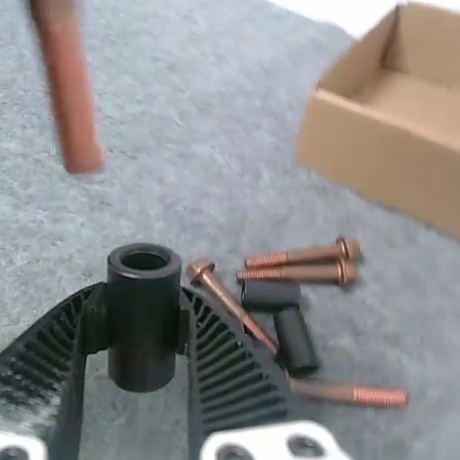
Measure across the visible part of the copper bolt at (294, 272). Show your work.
True size ≈ 7.3 cm
Edge pixels: (237, 272), (356, 272)
Apparent size = 356 - 237 = 119 px
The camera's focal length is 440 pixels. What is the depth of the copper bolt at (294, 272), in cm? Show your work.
Depth = focal length · true size / apparent size = 440 · 7.3 / 119 = 27.0 cm
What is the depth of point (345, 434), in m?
0.234
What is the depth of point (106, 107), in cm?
41.3
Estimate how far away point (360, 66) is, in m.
0.397
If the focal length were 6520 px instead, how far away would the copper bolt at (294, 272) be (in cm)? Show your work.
Depth = focal length · true size / apparent size = 6520 · 7.3 / 119 = 400.0 cm
